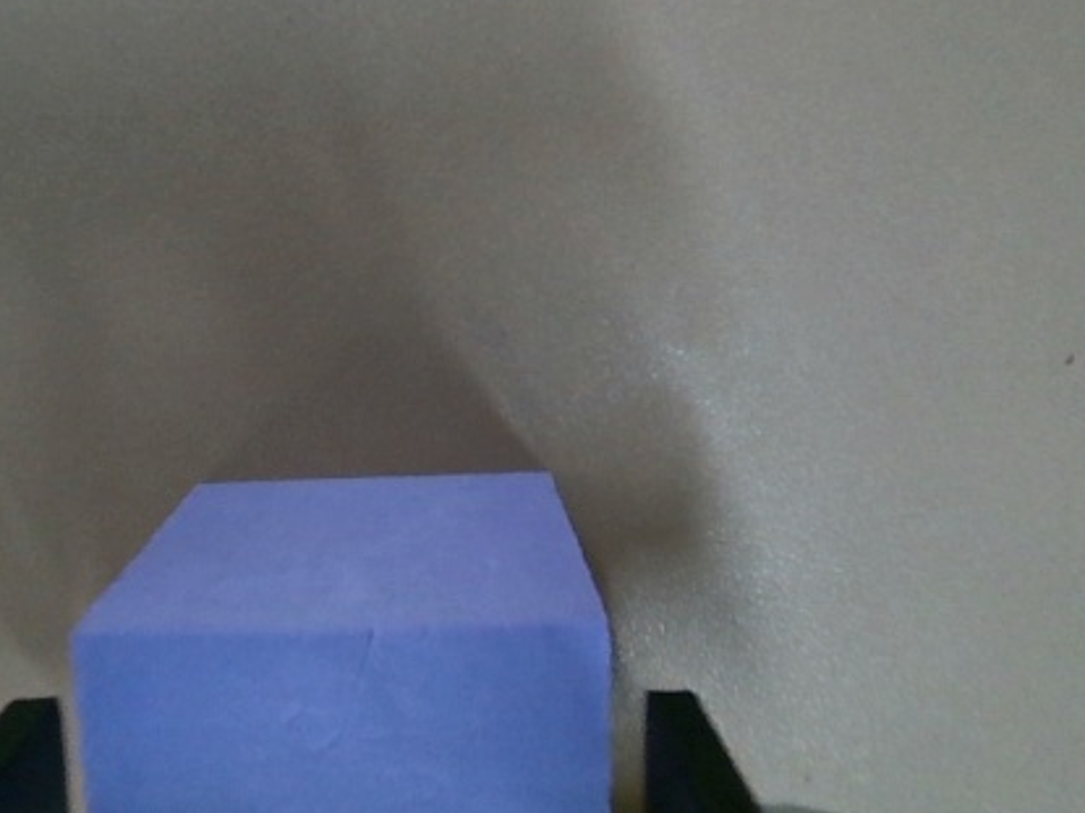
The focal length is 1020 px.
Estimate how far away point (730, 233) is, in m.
0.157
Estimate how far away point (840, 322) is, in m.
0.158
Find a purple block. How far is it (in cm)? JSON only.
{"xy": [343, 680], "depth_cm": 10.5}
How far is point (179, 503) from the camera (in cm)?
16.6
